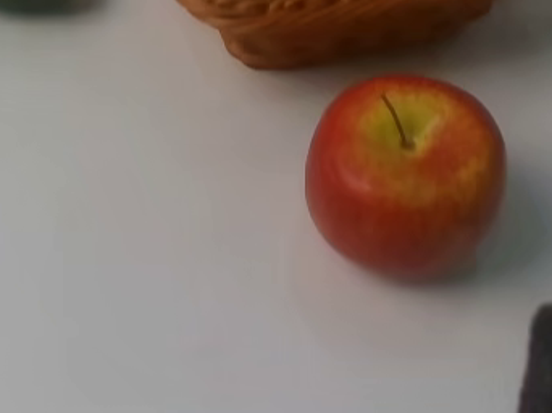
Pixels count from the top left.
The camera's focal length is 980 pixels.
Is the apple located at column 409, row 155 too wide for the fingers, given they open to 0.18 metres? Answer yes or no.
no
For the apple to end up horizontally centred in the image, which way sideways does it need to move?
left
